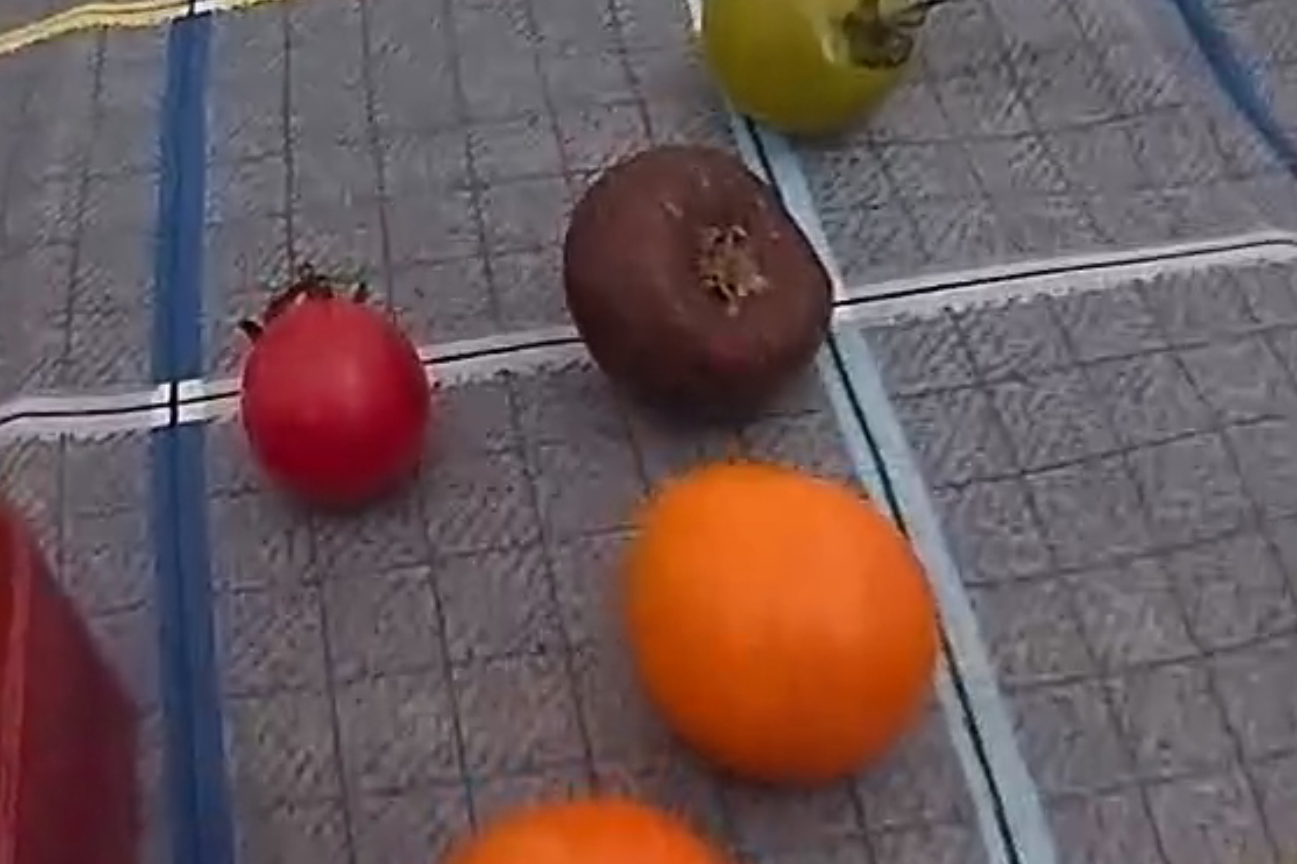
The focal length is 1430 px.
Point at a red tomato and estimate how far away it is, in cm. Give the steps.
Location: (331, 397)
Edges: (311, 501), (359, 295)
Size in pixels = √((359 - 311)² + (501 - 295)²) = 212 px
Actual size ≈ 3.0 cm
Depth = focal length · actual size / size in pixels = 1430 · 3.0 / 212 = 20.2 cm
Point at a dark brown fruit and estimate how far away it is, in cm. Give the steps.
Location: (695, 280)
Edges: (590, 184), (786, 380)
Size in pixels = √((786 - 590)² + (380 - 184)²) = 277 px
Actual size ≈ 4.0 cm
Depth = focal length · actual size / size in pixels = 1430 · 4.0 / 277 = 20.6 cm
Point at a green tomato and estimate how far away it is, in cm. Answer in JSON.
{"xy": [811, 29], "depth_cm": 22.8}
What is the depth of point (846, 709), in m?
0.165
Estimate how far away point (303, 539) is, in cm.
20.5
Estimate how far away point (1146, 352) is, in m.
0.220
